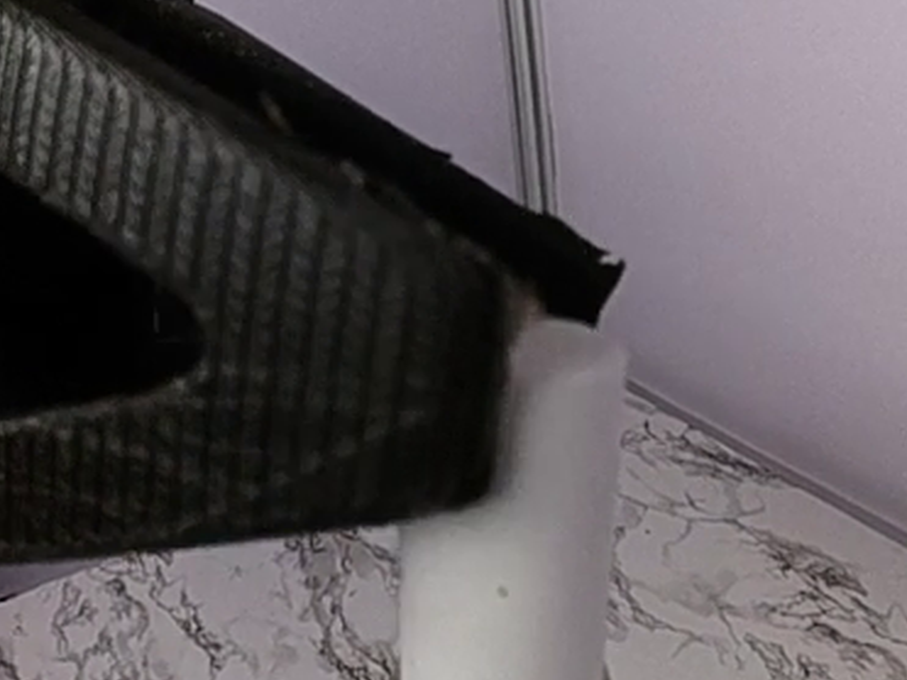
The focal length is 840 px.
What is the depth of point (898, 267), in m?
0.569
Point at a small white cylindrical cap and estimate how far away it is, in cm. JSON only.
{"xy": [504, 578], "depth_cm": 5.9}
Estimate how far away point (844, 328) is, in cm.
62.8
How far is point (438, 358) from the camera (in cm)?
4.7
